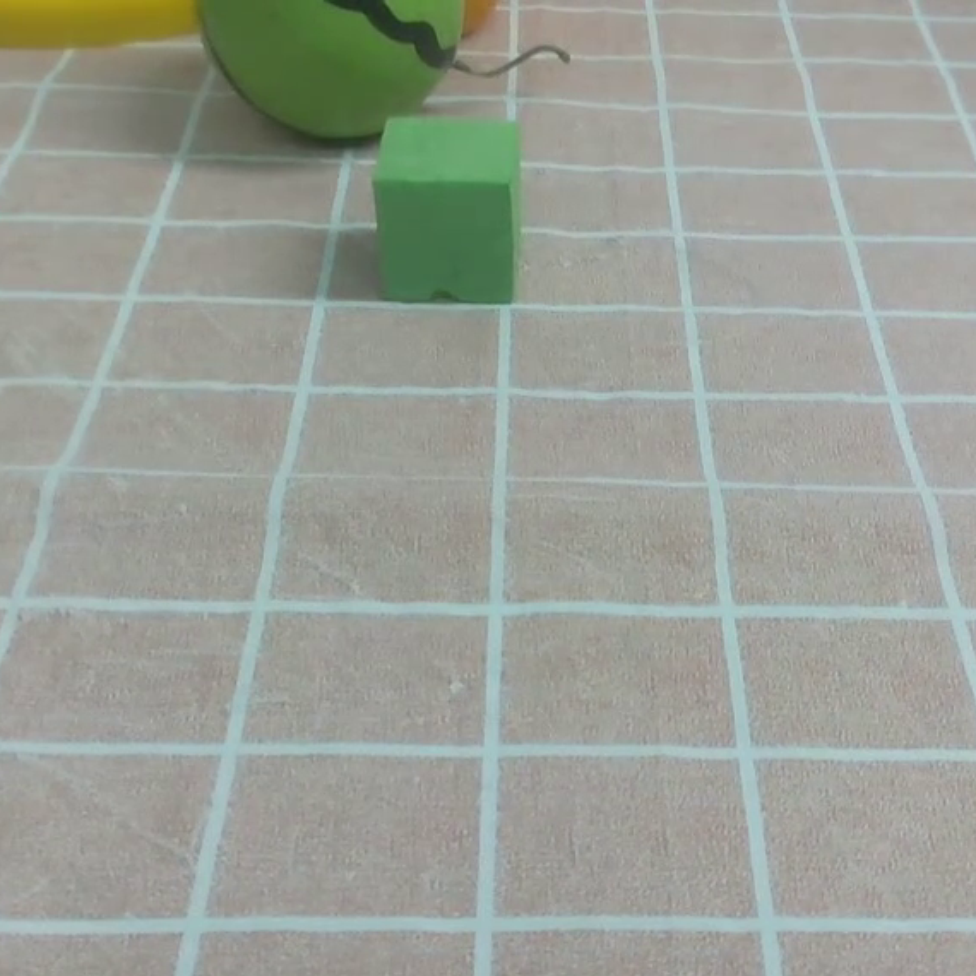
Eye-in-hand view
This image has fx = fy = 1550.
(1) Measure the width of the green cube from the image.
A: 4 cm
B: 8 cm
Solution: A: 4 cm
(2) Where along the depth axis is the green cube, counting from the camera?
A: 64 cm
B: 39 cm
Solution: B: 39 cm
